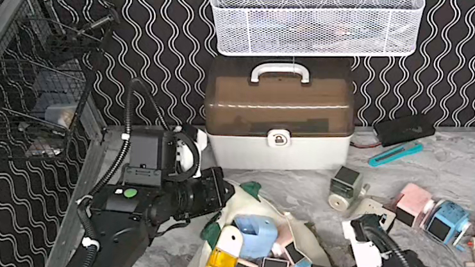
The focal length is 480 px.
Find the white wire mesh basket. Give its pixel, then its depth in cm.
(337, 11), 61.2 cm
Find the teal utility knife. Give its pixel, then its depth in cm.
(390, 155), 116.1 cm
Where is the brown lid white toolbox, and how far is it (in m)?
(259, 114), 1.094 m
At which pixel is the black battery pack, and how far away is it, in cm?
(397, 131), 120.1 cm
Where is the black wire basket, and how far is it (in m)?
(24, 95), 0.953 m
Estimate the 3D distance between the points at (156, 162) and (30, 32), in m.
0.582
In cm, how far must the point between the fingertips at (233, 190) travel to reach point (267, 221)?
11.0
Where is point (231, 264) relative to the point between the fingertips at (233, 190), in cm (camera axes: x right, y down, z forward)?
-0.2, 12.9, -0.6
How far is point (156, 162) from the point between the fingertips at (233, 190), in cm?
21.7
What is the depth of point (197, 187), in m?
0.726
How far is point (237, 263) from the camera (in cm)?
85.5
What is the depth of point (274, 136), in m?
1.017
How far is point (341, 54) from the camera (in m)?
0.936
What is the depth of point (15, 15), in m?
0.866
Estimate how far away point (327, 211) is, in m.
1.066
